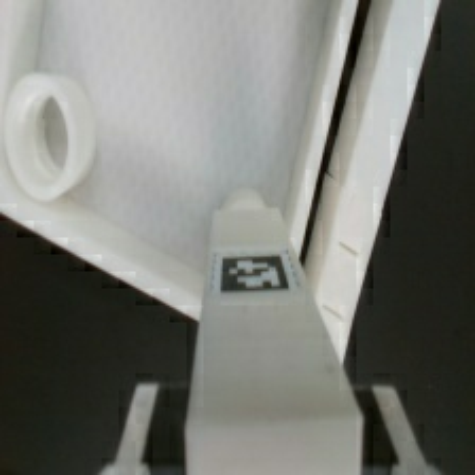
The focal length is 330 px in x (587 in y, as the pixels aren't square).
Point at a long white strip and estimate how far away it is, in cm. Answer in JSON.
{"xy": [397, 34], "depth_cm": 15.9}
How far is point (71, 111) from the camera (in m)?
0.153
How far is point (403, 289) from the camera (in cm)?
20.6
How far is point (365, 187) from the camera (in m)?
0.167
